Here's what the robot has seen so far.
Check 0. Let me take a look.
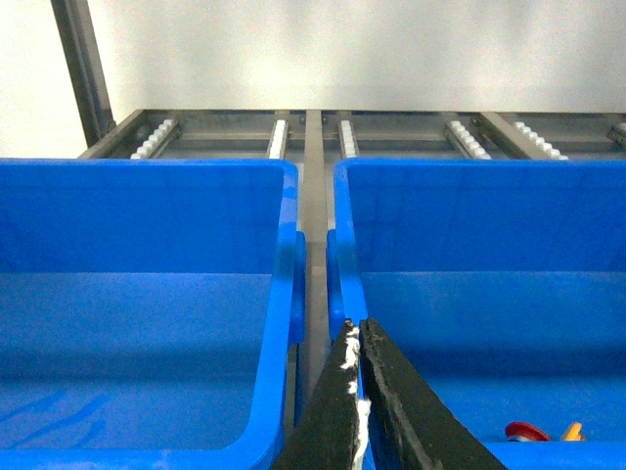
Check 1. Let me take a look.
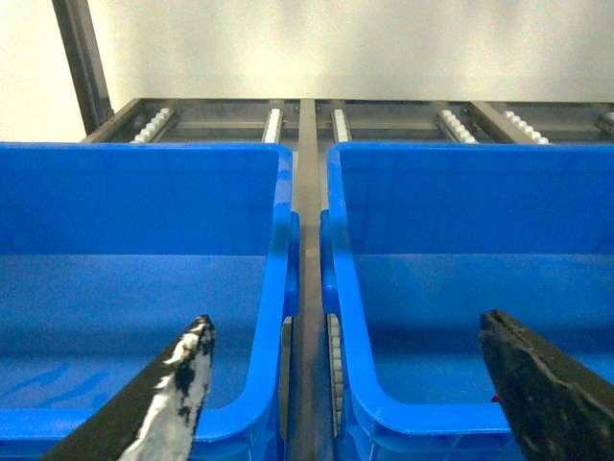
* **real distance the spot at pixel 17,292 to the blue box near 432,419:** 50.2 cm.
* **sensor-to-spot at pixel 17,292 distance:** 46.4 cm.
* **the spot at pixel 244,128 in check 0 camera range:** 104.7 cm.
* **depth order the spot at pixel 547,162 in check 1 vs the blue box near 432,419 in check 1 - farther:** The spot at pixel 547,162 in check 1.
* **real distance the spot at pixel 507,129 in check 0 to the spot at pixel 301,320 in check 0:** 87.1 cm.
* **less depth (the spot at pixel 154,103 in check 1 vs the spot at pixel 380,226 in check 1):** The spot at pixel 380,226 in check 1.
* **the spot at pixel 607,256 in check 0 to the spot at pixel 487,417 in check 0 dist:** 29.7 cm.
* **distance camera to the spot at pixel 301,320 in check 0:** 27.5 cm.
